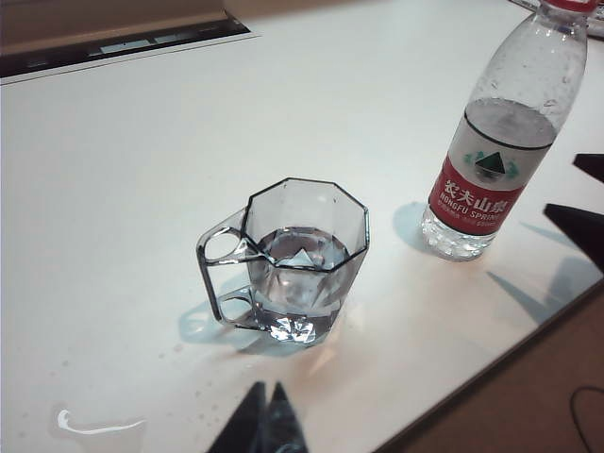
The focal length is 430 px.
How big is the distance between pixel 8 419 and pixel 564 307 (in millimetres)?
417

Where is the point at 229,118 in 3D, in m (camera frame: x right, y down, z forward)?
(-0.095, -0.129, 0.506)

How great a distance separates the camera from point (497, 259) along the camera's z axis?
393mm

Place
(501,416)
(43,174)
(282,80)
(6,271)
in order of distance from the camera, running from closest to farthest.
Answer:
(501,416)
(6,271)
(43,174)
(282,80)

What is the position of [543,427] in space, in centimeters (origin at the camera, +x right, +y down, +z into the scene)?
(16.0, 13.7, 29.5)

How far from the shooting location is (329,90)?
0.570 m

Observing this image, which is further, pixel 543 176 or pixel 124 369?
pixel 543 176

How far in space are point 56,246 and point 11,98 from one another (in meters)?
0.251

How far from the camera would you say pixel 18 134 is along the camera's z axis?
45.1 centimetres

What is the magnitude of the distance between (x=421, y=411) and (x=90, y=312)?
24.8 cm

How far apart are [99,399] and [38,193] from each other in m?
0.217

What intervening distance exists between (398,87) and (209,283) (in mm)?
437

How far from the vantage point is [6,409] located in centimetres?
26.9

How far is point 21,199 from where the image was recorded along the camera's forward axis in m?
0.390

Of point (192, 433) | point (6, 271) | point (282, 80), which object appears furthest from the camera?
point (282, 80)

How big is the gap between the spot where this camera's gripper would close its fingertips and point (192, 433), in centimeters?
20.8

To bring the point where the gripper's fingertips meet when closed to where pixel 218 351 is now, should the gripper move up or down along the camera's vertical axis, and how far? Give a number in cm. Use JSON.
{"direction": "down", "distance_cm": 5.1}

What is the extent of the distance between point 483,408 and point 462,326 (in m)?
0.063

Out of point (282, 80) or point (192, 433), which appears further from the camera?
point (282, 80)

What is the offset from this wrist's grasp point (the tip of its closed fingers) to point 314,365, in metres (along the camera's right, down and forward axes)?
(0.013, 0.061, 0.212)

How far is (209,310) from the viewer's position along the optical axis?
0.330 metres

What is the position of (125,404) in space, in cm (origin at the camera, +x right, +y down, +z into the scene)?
(-11.9, 11.4, 27.8)

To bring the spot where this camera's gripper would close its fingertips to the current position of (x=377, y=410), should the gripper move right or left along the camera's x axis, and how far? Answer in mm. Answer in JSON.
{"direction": "right", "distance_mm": 54}

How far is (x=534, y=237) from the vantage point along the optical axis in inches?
16.39

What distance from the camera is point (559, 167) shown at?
19.60 inches

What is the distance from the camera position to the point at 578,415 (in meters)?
0.303

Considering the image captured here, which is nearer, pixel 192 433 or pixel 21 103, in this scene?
pixel 192 433
